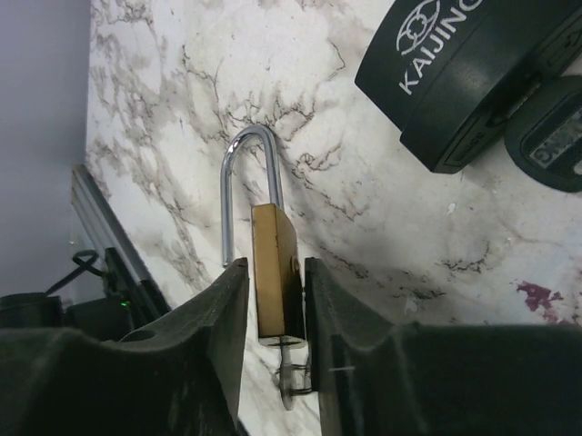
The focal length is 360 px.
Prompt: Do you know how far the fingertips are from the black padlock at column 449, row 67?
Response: 9.4 centimeters

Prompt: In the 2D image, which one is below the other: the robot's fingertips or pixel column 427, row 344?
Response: pixel column 427, row 344

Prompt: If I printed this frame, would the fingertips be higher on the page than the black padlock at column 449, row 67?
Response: no

